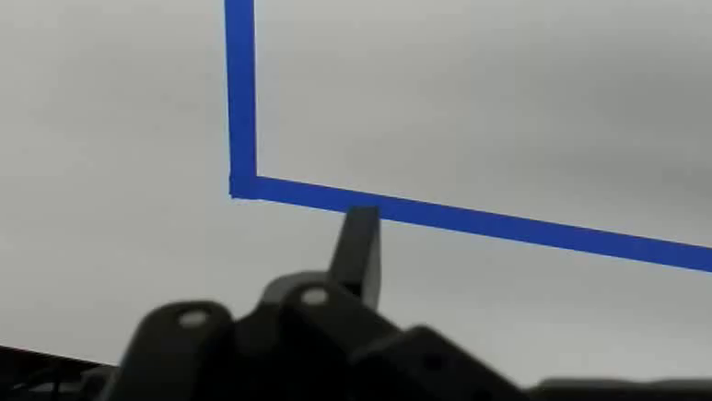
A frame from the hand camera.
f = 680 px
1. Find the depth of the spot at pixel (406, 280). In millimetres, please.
approximately 621 millimetres
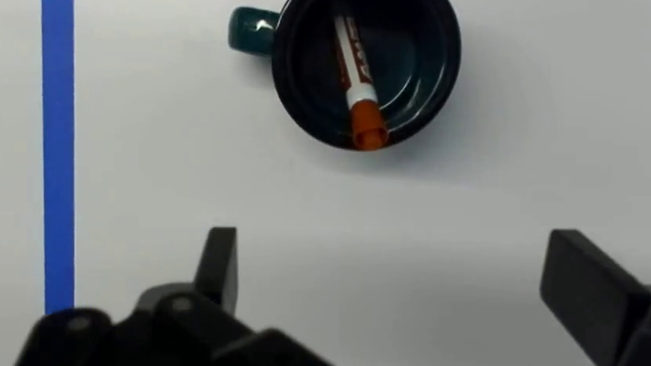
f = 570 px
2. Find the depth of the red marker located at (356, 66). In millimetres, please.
approximately 330 millimetres
